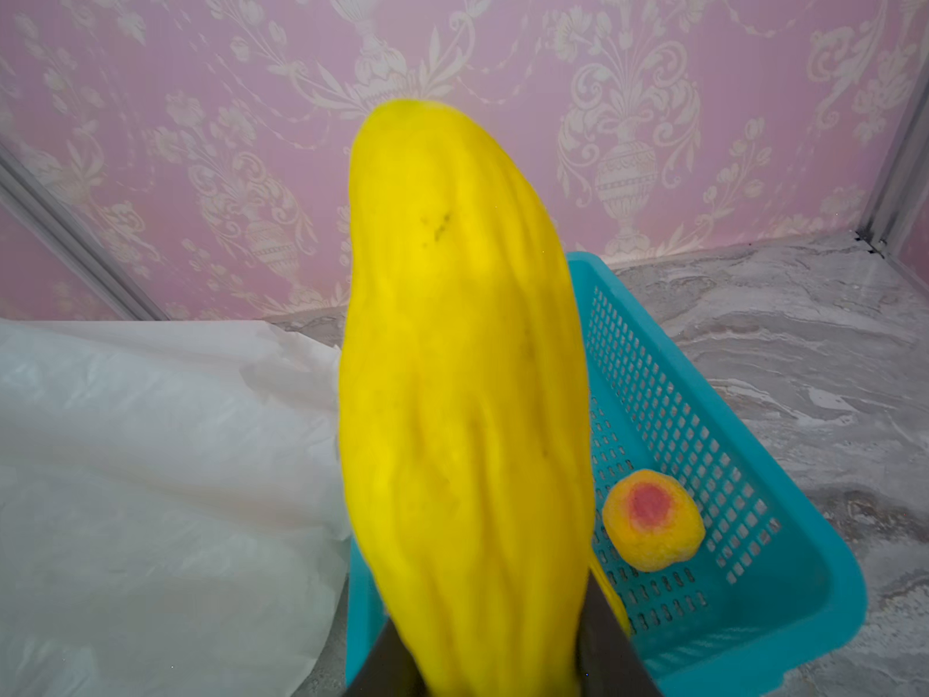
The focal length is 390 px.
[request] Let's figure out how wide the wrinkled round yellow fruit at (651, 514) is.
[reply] 0.064 meters
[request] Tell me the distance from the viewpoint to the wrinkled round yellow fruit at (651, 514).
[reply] 0.280 meters
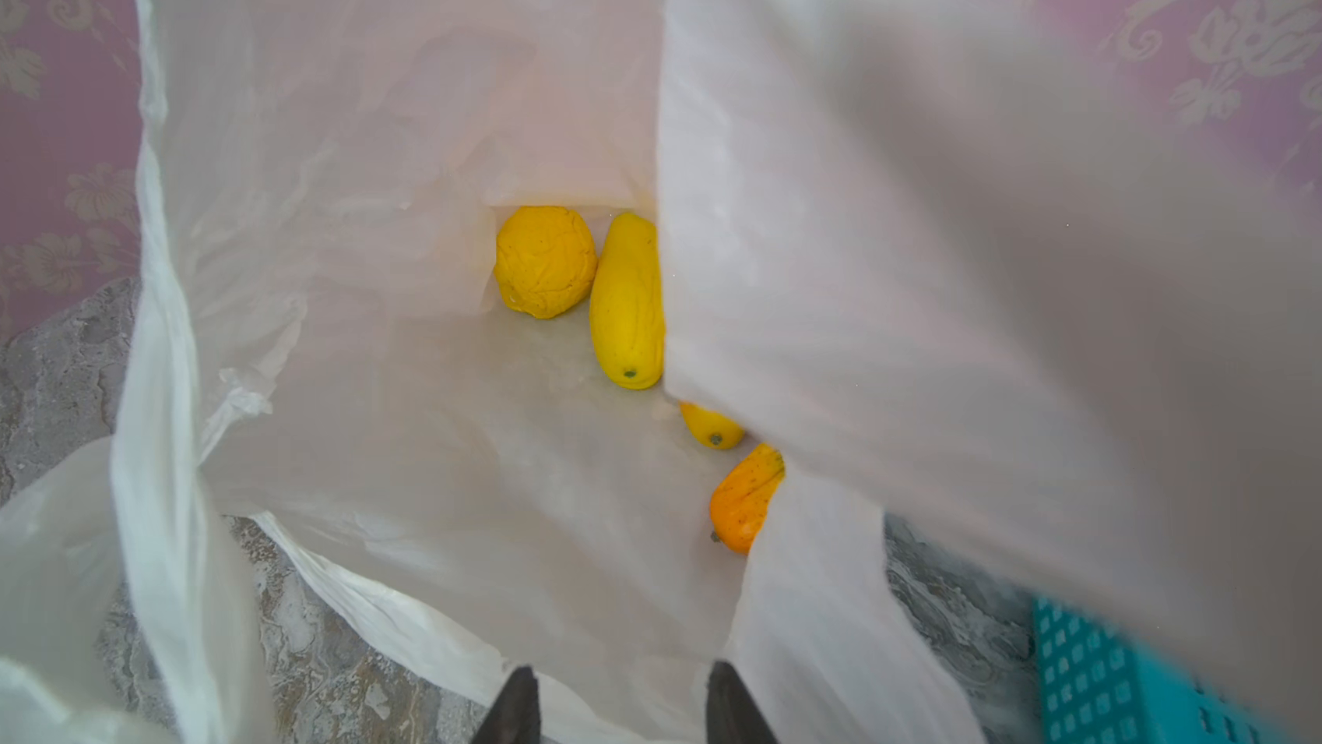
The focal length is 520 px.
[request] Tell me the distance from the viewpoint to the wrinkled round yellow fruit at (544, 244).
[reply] 0.337 meters
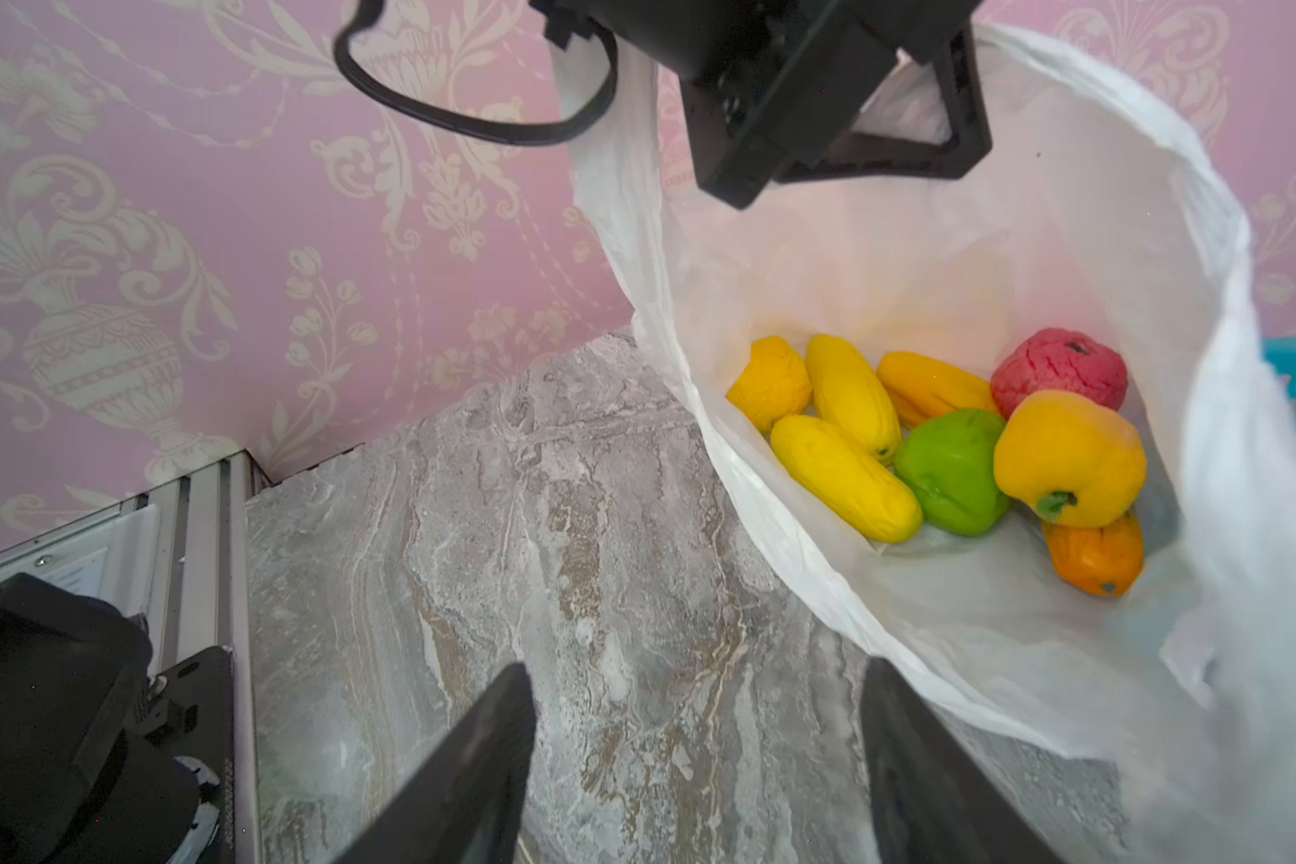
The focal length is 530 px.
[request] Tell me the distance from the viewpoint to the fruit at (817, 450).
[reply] 0.371 meters
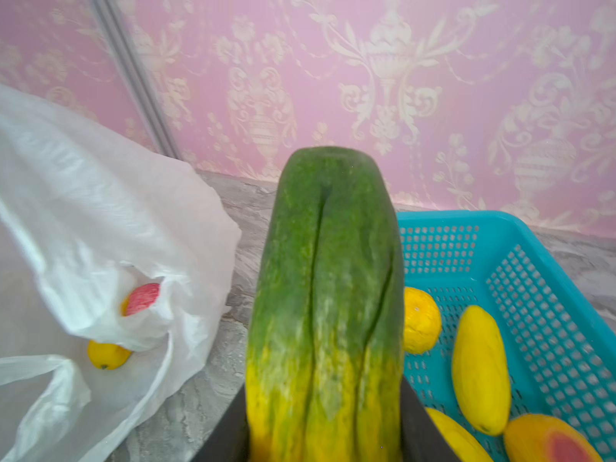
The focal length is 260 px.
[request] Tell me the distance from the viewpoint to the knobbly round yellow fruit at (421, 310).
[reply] 0.328 meters
